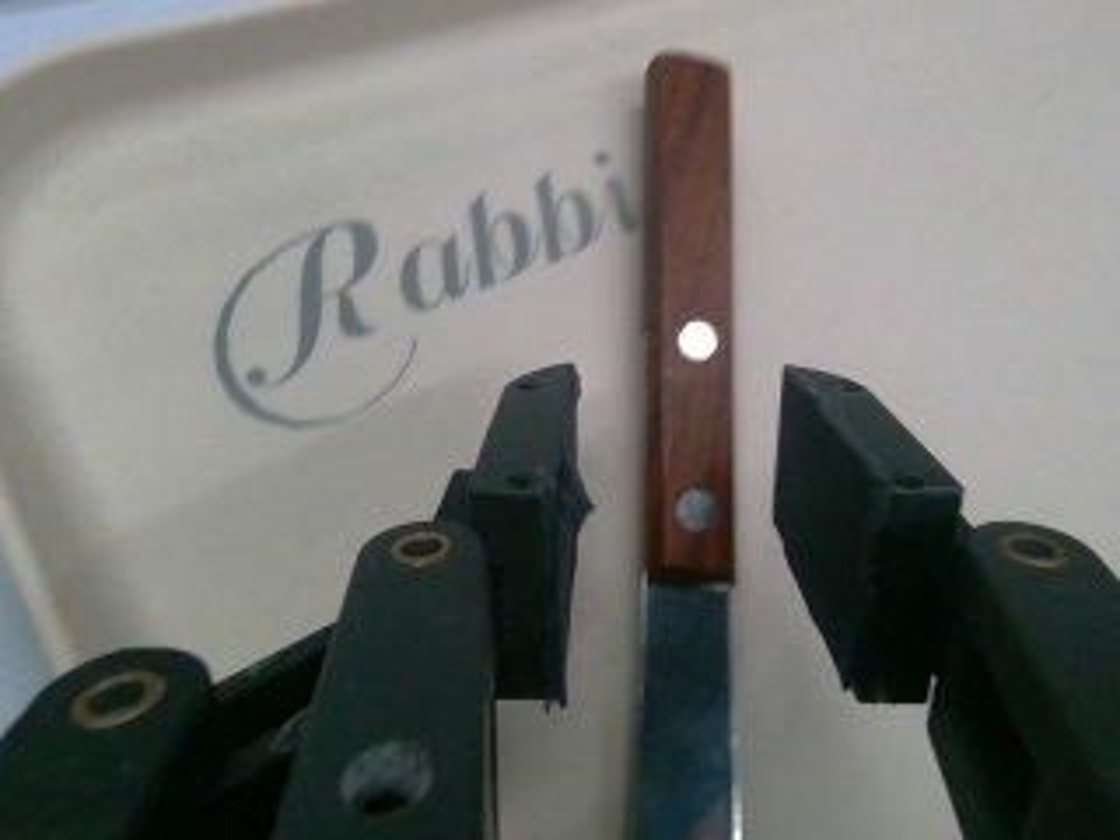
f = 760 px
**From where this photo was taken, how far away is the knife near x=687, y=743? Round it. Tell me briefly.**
The knife near x=687, y=743 sits about 10 cm away.

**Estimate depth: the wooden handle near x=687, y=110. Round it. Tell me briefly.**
Approximately 13 cm.

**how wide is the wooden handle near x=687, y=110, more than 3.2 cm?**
No.

